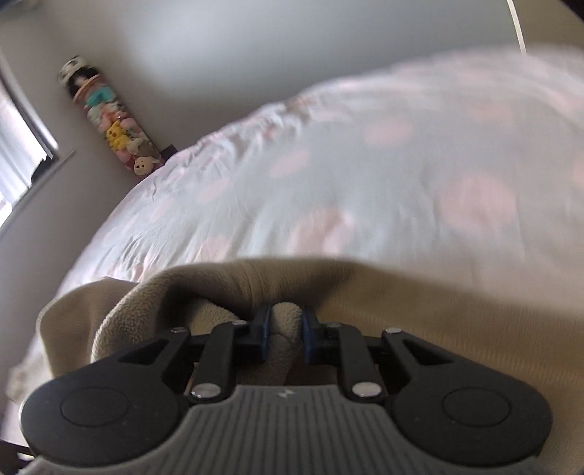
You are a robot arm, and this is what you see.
Is the surface at [433, 223] in front of the surface at [402, 314], as seen from the camera? Reply YES or NO.
NO
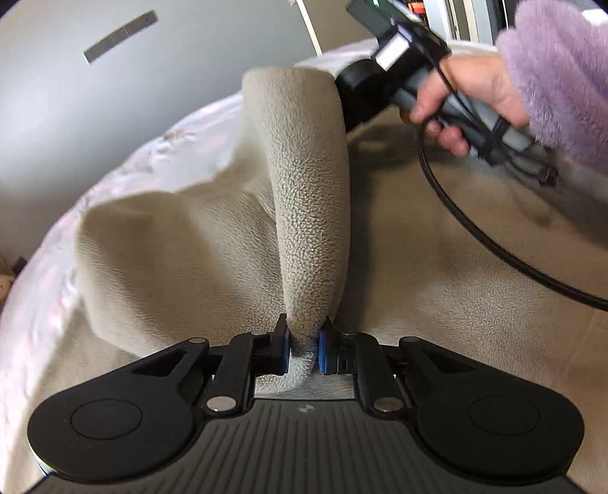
Is the surface at [78, 156] in front of the surface at [464, 151], as seen from the camera? Reply YES or NO.
NO
